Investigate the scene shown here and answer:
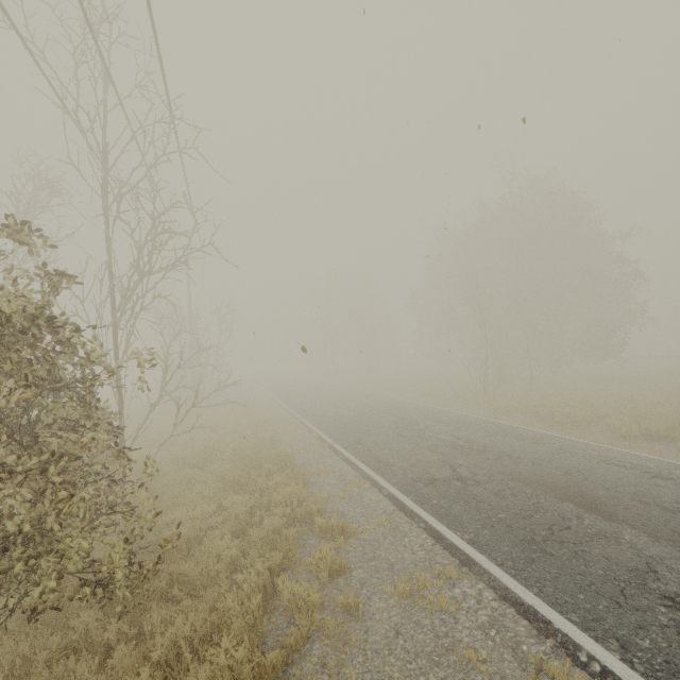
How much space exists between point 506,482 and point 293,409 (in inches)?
590

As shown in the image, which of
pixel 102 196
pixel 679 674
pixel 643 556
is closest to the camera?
pixel 679 674

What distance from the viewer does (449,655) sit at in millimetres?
4000

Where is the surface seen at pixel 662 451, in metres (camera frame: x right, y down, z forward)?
(9.68, 3.33, 10.20)

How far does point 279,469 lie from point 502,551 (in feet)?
22.6

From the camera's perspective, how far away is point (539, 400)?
60.9ft

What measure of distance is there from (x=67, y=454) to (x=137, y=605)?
2.40 metres

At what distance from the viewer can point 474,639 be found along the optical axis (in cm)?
419

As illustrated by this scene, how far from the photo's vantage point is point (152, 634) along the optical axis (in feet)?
14.7

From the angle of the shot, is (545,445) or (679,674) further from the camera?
(545,445)

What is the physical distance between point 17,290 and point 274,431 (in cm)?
1321

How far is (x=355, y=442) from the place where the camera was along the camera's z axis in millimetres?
12680

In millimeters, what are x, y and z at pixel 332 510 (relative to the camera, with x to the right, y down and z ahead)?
(-184, 3930, 7836)

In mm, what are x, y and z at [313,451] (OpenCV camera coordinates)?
(-958, 4085, 12508)

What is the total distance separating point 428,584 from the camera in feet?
16.8

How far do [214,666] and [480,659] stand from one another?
2975mm

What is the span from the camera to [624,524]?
596 cm

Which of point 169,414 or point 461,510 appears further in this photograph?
point 169,414

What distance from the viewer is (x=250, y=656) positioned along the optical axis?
12.7 ft

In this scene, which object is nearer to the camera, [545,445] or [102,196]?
[102,196]

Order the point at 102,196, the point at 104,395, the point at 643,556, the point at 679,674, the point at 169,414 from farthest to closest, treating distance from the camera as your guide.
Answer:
the point at 104,395, the point at 169,414, the point at 102,196, the point at 643,556, the point at 679,674

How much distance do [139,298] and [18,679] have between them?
25.6 feet
